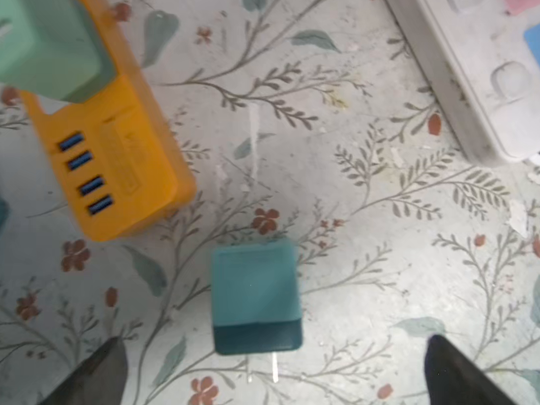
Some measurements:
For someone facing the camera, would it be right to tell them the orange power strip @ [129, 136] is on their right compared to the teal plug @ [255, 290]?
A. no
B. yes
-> B
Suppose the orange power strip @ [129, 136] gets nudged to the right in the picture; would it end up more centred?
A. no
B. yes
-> B
